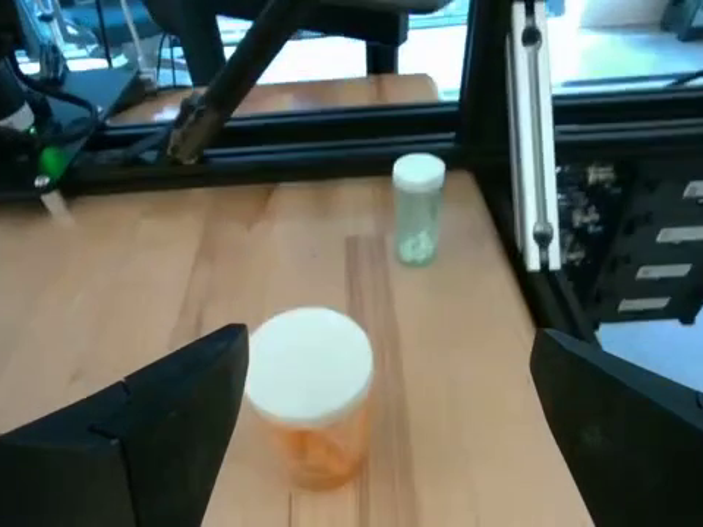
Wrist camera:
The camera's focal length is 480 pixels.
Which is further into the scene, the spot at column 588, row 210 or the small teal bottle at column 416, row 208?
The spot at column 588, row 210
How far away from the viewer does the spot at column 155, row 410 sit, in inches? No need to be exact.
Roughly 3 in
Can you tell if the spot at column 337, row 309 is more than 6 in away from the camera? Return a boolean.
True
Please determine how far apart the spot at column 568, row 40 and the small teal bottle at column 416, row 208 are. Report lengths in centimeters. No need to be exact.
Roughly 294 cm
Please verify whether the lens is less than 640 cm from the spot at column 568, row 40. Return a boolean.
True
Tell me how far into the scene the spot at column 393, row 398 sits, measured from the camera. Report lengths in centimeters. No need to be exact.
Roughly 22 cm
